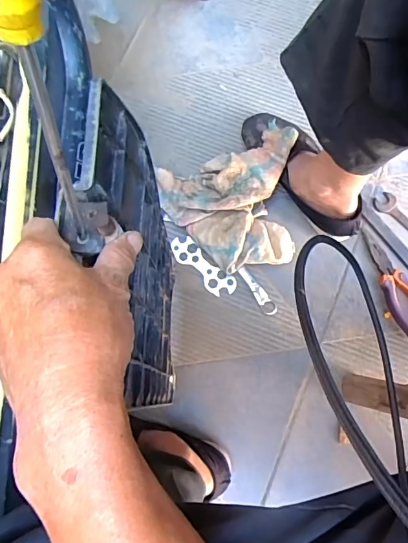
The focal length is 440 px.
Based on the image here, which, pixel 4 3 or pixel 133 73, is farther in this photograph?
pixel 133 73

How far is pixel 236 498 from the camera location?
629 mm

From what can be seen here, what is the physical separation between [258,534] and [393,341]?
0.497 metres

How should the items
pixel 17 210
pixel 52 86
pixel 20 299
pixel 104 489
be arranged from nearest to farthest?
pixel 104 489 < pixel 20 299 < pixel 17 210 < pixel 52 86

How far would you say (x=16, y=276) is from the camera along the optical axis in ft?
0.716

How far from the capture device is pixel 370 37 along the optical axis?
0.322 metres

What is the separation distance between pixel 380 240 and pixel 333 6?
1.245ft

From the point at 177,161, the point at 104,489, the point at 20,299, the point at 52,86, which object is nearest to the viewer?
the point at 104,489

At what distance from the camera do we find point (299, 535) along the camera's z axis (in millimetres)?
267

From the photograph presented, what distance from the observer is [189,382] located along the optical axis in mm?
672

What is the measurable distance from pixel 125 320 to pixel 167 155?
57.9 centimetres

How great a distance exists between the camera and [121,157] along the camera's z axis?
1.075ft

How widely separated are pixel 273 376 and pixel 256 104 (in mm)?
471

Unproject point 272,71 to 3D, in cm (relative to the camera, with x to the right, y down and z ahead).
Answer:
(12.4, -36.2, 78.6)

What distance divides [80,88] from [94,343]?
0.388 metres

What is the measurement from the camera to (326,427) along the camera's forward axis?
64.7 centimetres

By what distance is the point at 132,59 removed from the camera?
2.685 feet

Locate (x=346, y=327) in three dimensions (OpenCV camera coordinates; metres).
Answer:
(0.224, 0.088, 0.684)

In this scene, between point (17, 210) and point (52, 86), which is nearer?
point (17, 210)

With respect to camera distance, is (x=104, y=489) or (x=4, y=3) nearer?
(x=4, y=3)

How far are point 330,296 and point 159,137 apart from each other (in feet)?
1.324

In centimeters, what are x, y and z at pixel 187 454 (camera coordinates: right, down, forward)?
(-2.1, 23.4, 55.6)

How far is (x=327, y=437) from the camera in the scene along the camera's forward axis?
2.118 ft
